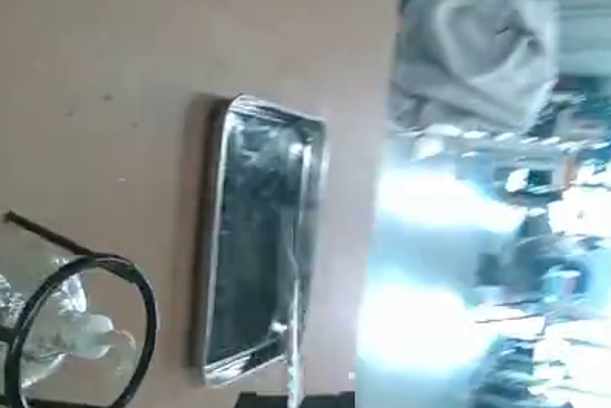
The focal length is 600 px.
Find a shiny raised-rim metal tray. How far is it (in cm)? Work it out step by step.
Pixel: (266, 152)
Edge pixels: (247, 373), (271, 104)
Size in pixels = sqrt((271 - 247)^2 + (373 - 104)^2) = 270 px
True size ≈ 27.2 cm
Distance from the camera = focal length * true size / size in pixels = 600 * 27.2 / 270 = 60.4 cm
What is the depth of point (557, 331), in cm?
588.2
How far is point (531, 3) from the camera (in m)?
1.609
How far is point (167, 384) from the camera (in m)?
0.508
